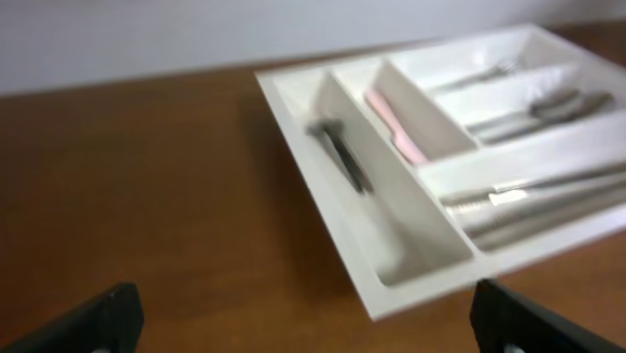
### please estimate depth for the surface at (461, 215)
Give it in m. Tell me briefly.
Roughly 0.329 m.

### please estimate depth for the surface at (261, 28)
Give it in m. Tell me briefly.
Roughly 0.559 m.

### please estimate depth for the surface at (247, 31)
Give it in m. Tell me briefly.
Roughly 0.558 m.

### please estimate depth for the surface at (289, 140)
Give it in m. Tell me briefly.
Roughly 0.352 m.

